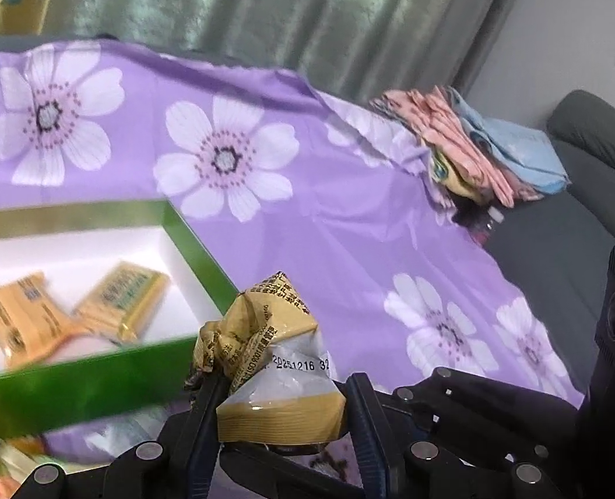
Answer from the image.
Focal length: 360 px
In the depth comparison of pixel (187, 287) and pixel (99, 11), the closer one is pixel (187, 287).
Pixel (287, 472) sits 84mm from the camera.
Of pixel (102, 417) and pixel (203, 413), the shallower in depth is pixel (203, 413).
